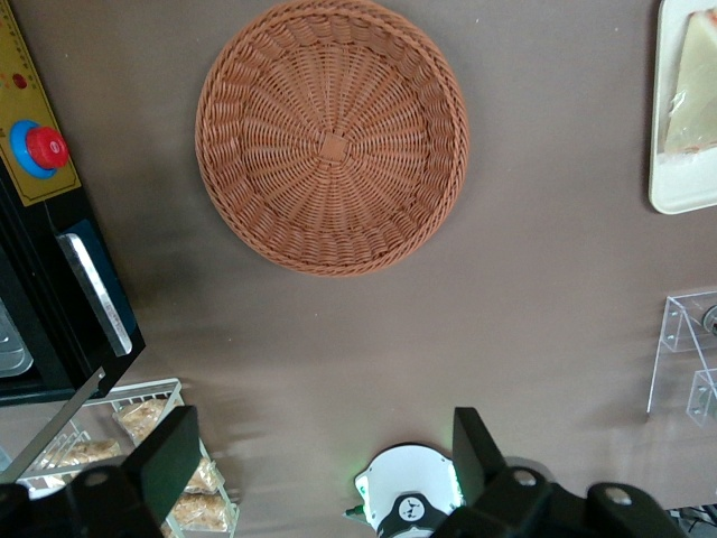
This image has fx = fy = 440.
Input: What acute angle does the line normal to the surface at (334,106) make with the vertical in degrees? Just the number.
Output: 2
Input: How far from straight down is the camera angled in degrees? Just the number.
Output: 26
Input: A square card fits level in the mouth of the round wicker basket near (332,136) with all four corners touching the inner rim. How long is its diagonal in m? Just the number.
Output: 0.274
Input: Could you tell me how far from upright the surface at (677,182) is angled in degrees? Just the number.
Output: 89
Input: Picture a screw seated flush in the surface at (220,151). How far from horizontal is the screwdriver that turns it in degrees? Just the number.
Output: 31
